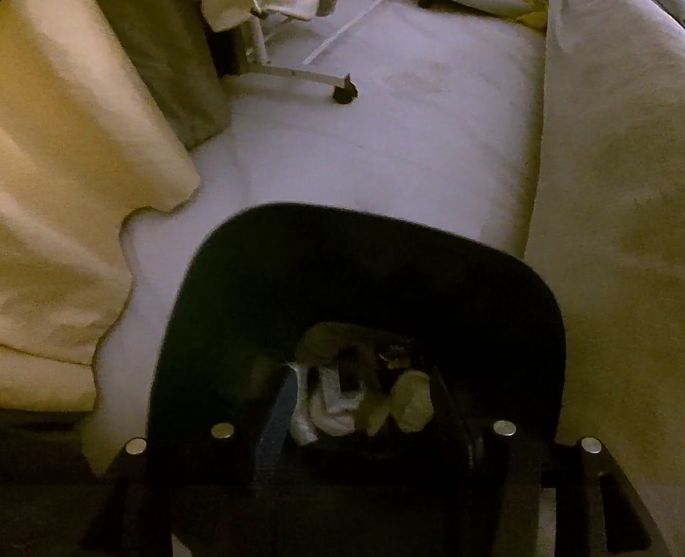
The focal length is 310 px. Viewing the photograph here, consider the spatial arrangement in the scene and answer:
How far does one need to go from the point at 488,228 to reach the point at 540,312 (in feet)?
1.120

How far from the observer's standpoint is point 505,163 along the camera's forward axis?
19.33 inches

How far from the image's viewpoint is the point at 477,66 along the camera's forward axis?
591mm

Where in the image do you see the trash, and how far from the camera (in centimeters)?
[334, 403], 34.2 centimeters

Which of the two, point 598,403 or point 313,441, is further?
point 313,441

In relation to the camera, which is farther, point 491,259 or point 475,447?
point 491,259

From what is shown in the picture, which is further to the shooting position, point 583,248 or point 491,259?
point 583,248

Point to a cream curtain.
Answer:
(37, 177)

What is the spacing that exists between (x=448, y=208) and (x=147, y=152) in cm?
47.2

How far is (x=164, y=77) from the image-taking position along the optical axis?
1.150 ft

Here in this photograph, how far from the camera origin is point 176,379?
0.153 metres

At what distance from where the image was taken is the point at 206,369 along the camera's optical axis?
0.601 feet

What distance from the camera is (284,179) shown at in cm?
50.1

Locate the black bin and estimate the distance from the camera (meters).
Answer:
(243,302), 0.213 meters

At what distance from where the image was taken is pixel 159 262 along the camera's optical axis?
0.477 meters

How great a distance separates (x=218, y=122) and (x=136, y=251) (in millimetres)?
288

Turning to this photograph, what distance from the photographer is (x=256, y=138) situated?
532mm

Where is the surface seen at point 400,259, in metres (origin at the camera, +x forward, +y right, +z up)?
(0.188, 0.035, 0.012)

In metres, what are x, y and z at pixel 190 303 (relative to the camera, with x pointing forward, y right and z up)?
(0.158, -0.085, -0.014)

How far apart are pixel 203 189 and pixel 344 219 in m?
0.445
